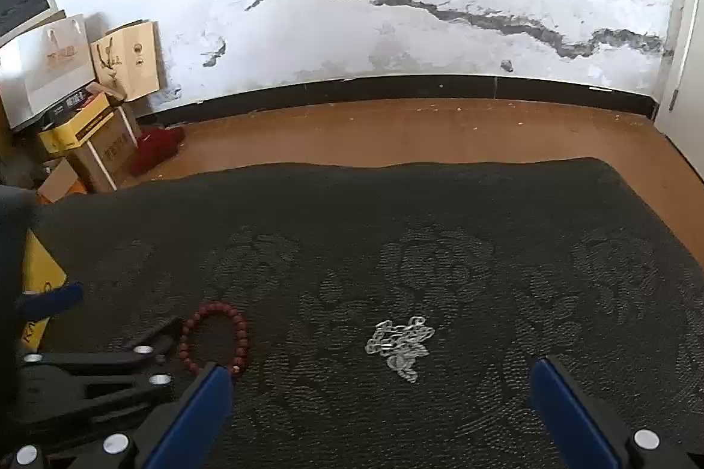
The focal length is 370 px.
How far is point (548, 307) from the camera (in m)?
0.254
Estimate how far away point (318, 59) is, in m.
1.304
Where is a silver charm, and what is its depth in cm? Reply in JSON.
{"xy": [399, 343], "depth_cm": 24.5}
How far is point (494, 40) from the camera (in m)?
1.202
